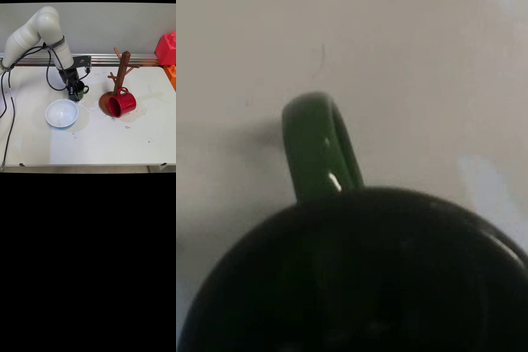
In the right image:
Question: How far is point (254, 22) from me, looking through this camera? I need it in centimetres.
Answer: 21.2 centimetres.

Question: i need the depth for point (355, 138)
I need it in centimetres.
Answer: 21.4 centimetres.

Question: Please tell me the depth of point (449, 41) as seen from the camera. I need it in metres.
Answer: 0.211 metres.

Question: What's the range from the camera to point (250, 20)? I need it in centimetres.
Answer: 21.2 centimetres.

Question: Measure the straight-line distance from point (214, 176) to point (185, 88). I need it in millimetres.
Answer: 27 millimetres.

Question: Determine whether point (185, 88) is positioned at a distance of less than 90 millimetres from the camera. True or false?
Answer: False.

